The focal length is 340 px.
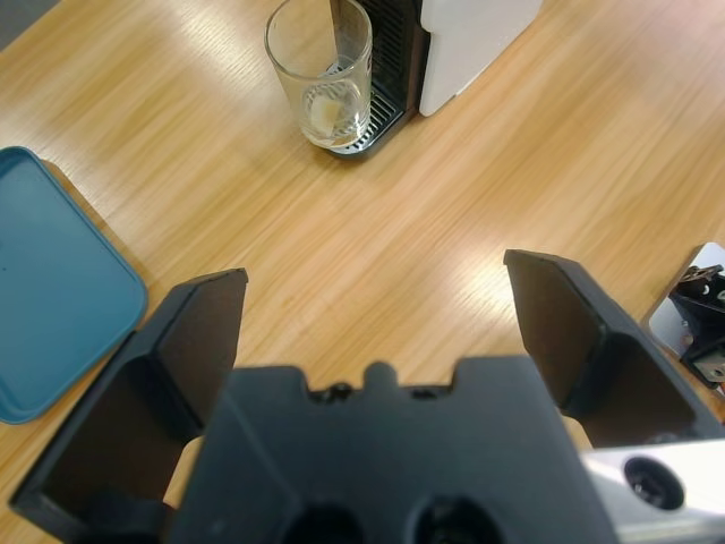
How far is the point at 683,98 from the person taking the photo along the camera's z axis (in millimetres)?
335

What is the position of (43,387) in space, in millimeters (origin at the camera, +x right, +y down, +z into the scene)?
(-289, 82, 290)

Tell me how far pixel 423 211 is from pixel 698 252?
0.852 feet

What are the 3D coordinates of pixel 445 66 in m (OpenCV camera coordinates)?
(0.062, -0.187, 0.275)

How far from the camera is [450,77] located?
0.296 meters

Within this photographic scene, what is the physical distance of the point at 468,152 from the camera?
12.85 inches

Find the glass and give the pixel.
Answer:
(320, 70)

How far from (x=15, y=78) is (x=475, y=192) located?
20.04 inches

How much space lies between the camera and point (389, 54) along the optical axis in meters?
0.268

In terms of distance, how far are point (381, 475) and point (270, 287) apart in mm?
280

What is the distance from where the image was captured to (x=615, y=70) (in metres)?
0.341

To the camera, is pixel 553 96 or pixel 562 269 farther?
pixel 553 96

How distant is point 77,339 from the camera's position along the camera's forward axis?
0.297 metres

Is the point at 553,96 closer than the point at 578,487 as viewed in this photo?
No

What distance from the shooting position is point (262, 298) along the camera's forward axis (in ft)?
0.998

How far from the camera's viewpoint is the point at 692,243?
0.310 metres

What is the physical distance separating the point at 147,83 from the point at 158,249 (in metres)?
0.181

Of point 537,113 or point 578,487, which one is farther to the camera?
point 537,113
